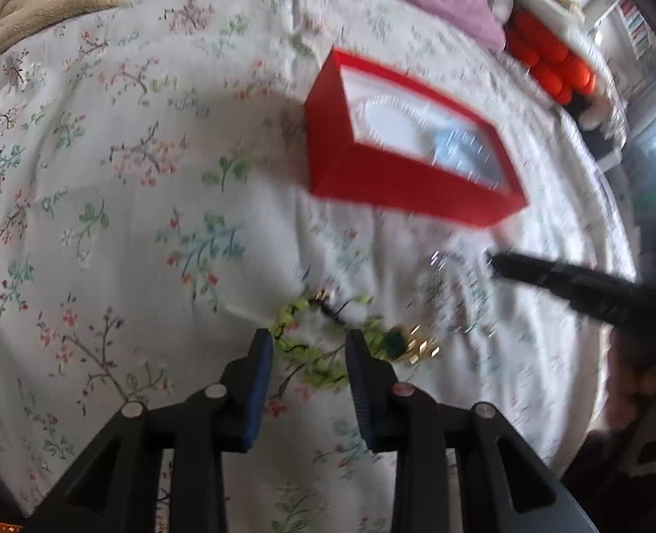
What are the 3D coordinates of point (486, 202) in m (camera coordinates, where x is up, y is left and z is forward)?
(0.049, -0.121, 0.187)

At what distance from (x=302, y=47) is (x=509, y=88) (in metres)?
0.42

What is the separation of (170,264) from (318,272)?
0.256 ft

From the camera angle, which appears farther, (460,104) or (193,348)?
(460,104)

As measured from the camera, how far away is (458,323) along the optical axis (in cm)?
18.7

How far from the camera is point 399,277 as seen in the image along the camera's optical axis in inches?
7.04

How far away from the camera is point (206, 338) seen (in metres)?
0.12

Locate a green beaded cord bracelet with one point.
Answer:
(314,360)

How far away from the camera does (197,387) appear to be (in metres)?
0.11

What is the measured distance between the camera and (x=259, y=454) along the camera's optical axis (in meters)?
0.11

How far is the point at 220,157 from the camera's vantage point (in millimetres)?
148

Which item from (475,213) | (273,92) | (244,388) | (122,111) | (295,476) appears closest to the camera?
(244,388)

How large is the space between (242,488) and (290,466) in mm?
28

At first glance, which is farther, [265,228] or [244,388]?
[265,228]

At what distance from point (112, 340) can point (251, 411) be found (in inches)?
3.51

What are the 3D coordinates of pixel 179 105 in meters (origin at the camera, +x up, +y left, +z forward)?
(0.111, 0.099, 0.150)

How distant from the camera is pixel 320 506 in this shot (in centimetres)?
10.9

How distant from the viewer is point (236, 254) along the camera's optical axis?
13.8cm
